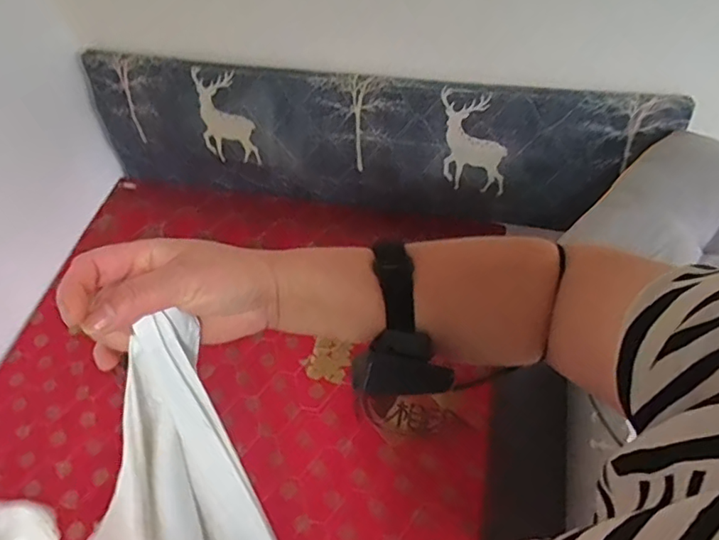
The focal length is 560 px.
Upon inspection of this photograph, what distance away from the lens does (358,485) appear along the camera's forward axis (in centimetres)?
118.3

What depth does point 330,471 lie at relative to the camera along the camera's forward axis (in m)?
1.209

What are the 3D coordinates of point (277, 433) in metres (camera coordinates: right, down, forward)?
(-0.181, 0.361, 1.235)

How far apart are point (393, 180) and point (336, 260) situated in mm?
1091

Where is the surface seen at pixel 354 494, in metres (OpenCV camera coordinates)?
(-0.011, 0.470, 1.172)

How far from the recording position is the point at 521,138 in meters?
1.350

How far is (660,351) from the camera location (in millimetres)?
288

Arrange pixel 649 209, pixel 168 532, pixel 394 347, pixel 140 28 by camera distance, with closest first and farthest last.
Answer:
pixel 394 347 < pixel 168 532 < pixel 649 209 < pixel 140 28

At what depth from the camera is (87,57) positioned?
1.483 meters

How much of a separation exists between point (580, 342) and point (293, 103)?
1.149 meters

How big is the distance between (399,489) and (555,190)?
0.784 meters

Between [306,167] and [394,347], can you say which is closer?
[394,347]

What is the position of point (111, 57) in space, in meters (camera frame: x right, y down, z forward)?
(-0.645, -0.552, 1.455)

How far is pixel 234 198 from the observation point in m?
1.741

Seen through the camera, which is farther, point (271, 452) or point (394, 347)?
point (271, 452)

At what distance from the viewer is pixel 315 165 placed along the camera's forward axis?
1487mm

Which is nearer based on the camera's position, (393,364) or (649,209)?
(393,364)

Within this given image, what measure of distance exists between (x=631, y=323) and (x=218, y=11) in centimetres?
161.6

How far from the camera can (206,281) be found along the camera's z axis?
35.9 centimetres

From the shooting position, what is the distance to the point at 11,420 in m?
1.302

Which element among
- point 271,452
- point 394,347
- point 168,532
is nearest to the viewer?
point 394,347

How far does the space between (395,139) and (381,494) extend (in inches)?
32.52

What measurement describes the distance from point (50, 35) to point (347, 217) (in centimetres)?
95.0
